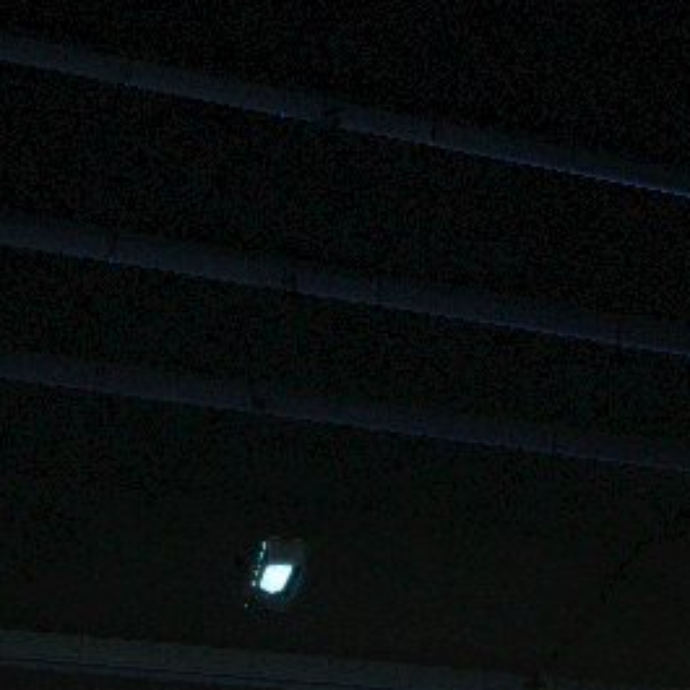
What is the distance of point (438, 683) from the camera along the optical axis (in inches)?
297

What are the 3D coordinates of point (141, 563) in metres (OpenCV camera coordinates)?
(-1.61, 1.75, 6.31)

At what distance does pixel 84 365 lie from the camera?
5023 millimetres

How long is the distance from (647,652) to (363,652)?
8.70 ft

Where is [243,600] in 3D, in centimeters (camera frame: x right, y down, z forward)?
(-85, 215, 667)

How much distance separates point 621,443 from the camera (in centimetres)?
581

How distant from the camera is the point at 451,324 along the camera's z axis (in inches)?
195

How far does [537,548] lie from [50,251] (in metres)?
4.34

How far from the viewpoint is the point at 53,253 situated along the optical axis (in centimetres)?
443

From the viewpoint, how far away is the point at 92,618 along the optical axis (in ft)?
21.9

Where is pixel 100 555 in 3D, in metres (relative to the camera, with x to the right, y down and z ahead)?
(-1.91, 1.66, 6.21)

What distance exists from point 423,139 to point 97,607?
462cm

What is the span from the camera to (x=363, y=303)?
15.8ft

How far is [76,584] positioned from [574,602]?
4184 millimetres

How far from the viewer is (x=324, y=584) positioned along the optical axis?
6653 millimetres

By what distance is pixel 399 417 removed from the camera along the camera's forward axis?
5.44 meters
